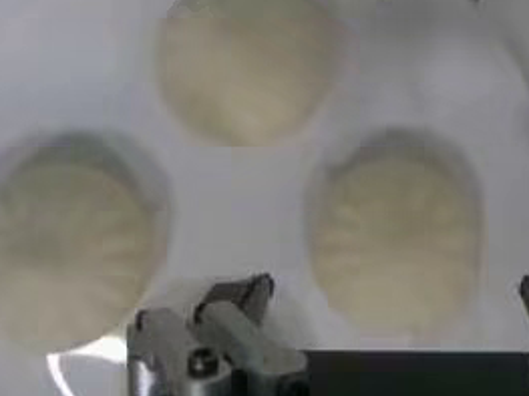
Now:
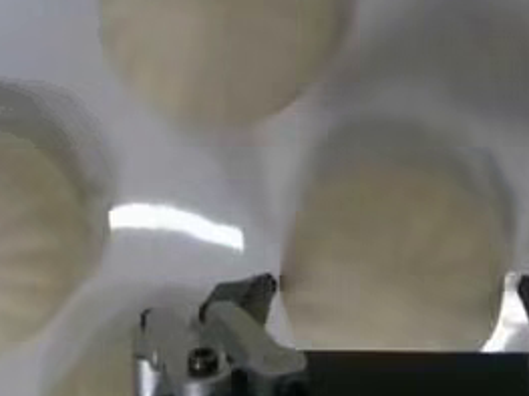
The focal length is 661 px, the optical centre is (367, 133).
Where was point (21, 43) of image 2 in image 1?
[92, 96]
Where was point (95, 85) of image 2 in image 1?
[151, 123]
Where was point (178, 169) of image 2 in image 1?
[219, 182]
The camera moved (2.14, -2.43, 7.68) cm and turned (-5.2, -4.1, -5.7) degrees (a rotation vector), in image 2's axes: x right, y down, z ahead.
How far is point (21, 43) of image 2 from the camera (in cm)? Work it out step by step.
Same point in image 1: (92, 96)
Lens distortion: small
Corrected for the turn = (92, 96) rotated by (5.2, 4.1, 5.7) degrees = (151, 13)
Shift in x = 151 - 21 = 130 px
Pixels from centre = 151 - 367 = -216 px
Depth = (focal length · move right - pixels from centre · move ahead) / shift = (661 · 2.14 - (-216) · 7.68) / 130 = (1414.54 - (-1658.88)) / 130 = 3073.42 / 130 = 23.6 cm
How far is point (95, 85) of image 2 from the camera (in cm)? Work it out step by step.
Same point in image 1: (151, 123)
Lens distortion: small
Corrected for the turn = (151, 123) rotated by (5.2, 4.1, 5.7) degrees = (206, 45)
Shift in x = 206 - 95 = 111 px
Pixels from centre = 206 - 367 = -161 px
Depth = (focal length · move right - pixels from centre · move ahead) / shift = (661 · 2.14 - (-161) · 7.68) / 111 = (1414.54 - (-1236.48)) / 111 = 2651.02 / 111 = 23.9 cm
